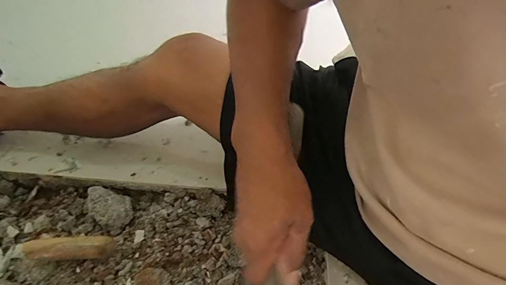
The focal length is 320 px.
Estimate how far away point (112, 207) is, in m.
0.510
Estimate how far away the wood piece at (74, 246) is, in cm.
45.5
